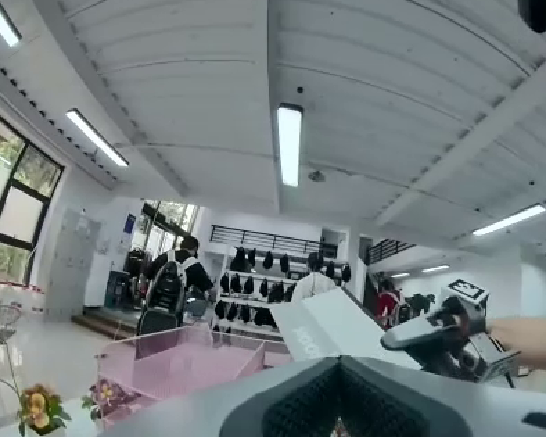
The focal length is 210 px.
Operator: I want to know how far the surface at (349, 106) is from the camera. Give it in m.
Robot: 1.793 m.
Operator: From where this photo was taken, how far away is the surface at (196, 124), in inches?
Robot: 100.7 in.
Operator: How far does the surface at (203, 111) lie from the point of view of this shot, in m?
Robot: 2.342 m.
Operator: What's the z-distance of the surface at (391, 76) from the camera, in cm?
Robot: 138.1 cm.
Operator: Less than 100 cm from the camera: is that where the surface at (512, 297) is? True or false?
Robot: False.
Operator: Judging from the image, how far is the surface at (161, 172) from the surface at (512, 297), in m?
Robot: 7.279 m.
